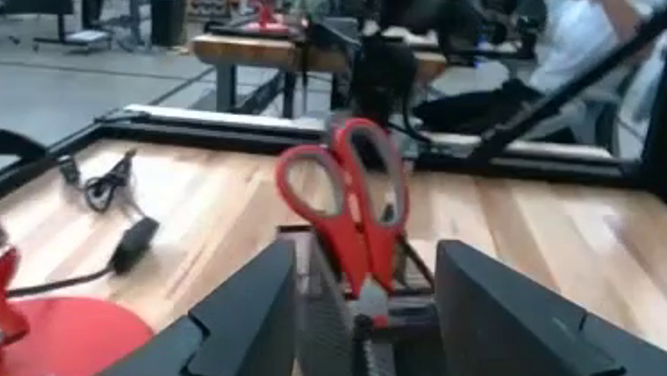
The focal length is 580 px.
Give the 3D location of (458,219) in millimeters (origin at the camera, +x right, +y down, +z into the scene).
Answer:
(135, 33, 631)

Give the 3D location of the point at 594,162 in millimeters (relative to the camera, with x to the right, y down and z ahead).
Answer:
(352, -36, 786)

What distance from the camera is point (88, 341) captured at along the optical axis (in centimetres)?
35.2

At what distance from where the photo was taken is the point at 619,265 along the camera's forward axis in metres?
0.553

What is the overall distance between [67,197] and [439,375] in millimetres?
465

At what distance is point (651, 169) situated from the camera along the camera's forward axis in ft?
2.394

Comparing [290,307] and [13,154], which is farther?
[13,154]

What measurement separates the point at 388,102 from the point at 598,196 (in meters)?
0.284

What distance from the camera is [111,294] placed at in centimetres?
44.9

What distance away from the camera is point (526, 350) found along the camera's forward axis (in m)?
0.072

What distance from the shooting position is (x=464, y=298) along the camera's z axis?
9.0 centimetres

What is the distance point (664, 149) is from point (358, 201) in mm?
550

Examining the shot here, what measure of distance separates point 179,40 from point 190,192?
4.781 m

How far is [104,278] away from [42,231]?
116mm

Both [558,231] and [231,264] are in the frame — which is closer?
[231,264]

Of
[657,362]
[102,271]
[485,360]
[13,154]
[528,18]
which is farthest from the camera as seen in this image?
[13,154]

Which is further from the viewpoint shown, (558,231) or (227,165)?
(227,165)

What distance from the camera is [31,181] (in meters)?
0.644

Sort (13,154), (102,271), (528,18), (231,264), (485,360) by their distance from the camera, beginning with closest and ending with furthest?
(485,360), (102,271), (231,264), (528,18), (13,154)

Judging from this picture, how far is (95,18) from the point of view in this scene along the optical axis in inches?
196.37

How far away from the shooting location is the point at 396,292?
30.7 centimetres

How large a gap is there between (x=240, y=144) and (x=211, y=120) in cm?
9.8

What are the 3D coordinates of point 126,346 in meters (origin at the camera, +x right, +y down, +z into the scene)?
(-0.126, 0.096, 0.351)
